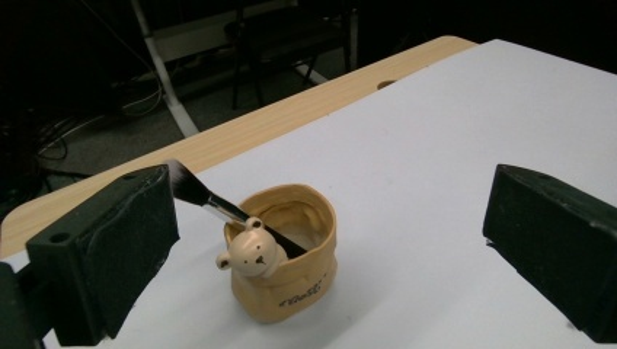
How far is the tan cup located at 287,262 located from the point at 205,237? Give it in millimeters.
136 millimeters or so.
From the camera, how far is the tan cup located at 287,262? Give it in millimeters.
193 millimeters from the camera.
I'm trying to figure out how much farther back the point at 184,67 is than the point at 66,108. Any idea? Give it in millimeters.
By about 475 millimeters.
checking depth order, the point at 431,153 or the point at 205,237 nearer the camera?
The nearer one is the point at 205,237.
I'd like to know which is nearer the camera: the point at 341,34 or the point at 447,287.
The closer one is the point at 447,287.
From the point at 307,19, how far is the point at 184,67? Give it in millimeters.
I get 981 millimeters.
